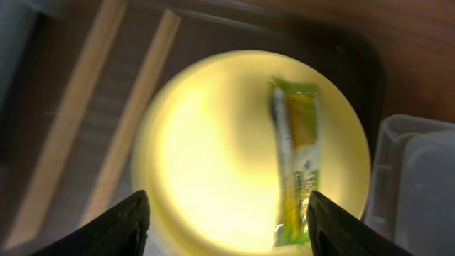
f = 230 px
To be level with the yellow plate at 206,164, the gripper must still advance 98 mm.
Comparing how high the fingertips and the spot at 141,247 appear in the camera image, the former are higher.
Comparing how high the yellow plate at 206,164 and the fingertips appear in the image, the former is higher.
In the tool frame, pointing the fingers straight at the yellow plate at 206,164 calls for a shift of 17 mm left and 42 mm down.
